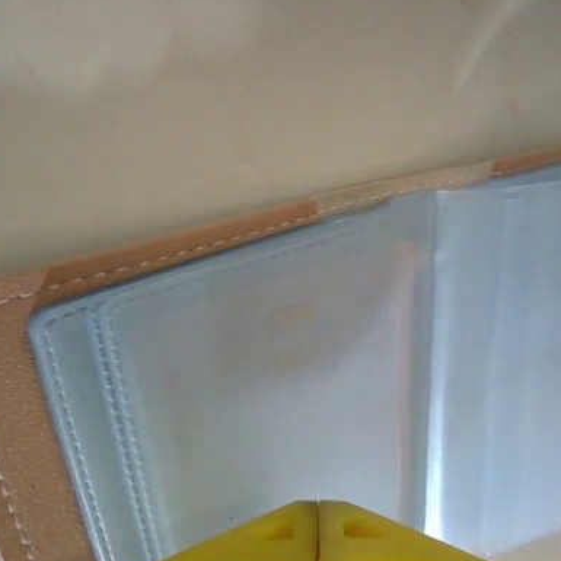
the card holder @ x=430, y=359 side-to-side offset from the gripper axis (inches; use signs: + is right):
+0.9
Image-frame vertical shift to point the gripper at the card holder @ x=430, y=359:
up
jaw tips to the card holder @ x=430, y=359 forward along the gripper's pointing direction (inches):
1.4
